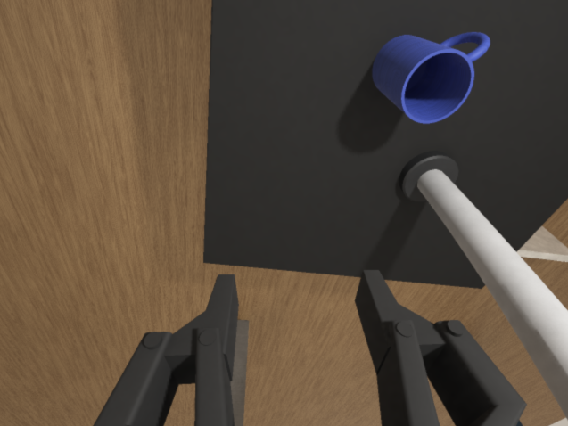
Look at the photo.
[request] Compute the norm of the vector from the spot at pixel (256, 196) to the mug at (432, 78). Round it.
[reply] around 12in
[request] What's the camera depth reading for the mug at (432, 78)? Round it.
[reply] around 14in
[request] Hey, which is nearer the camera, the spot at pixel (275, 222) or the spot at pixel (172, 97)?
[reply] the spot at pixel (275, 222)
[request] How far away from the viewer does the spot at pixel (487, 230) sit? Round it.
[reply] around 13in
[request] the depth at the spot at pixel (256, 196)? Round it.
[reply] around 20in
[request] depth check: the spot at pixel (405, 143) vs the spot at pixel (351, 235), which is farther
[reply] the spot at pixel (351, 235)
